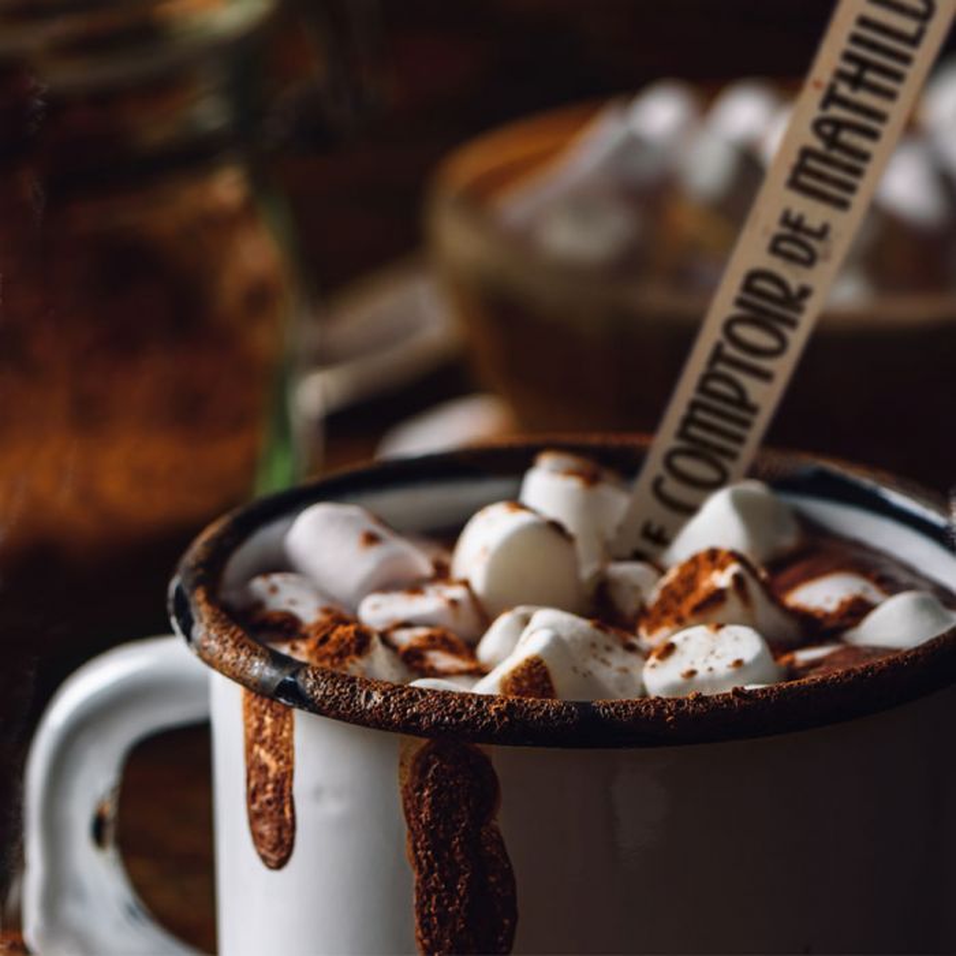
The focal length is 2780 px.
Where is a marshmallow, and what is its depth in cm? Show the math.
Pixel: (567, 661)
Opposite edges: (475, 684), (642, 660)
Size in the image = √((642 − 475)² + (684 − 660)²) = 169 px
True size ≈ 1.7 cm
Depth = focal length × true size ÷ size in the image = 2780 × 1.7 ÷ 169 = 28.0 cm
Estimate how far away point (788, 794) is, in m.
0.269
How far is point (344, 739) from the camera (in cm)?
27.3
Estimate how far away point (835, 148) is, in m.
0.312
